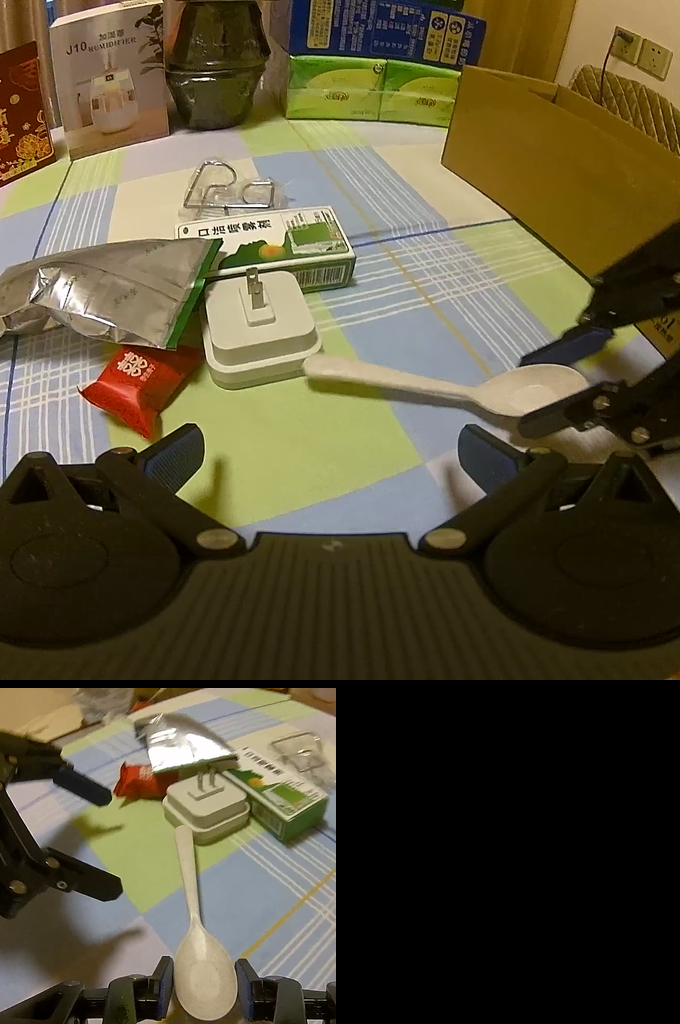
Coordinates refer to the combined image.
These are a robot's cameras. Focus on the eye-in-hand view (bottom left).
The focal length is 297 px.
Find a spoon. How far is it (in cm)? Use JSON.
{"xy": [201, 945], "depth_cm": 14.5}
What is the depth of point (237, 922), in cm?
20.0
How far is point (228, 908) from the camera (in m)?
0.21
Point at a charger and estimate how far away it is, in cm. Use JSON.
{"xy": [207, 807], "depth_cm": 23.1}
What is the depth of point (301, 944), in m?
0.19
